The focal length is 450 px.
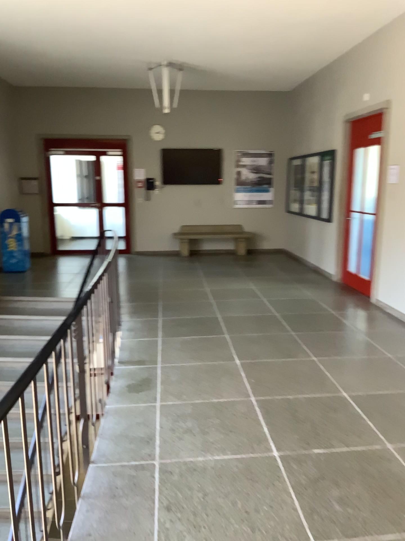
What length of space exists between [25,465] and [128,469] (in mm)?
920

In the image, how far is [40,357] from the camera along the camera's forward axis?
72.0 inches

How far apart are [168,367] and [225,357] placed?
0.54m

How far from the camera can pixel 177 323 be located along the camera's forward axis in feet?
16.0

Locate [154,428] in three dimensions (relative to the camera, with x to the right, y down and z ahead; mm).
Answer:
(-304, 1045, 2877)

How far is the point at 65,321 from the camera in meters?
2.23

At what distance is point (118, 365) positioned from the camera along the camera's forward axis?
12.5 ft

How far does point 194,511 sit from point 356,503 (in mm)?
797

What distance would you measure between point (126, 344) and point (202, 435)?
1664 millimetres

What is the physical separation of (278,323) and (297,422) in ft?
6.55

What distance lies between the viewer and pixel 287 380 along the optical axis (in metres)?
3.54

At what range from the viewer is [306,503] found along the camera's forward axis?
2211 millimetres

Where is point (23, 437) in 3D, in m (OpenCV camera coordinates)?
(-0.66, 0.64, 1.68)

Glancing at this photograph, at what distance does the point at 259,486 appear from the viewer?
92.0 inches

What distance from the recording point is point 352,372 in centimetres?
369

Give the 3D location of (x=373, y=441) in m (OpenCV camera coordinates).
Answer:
(1.04, 1.07, 2.73)

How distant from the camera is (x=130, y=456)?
2590 millimetres
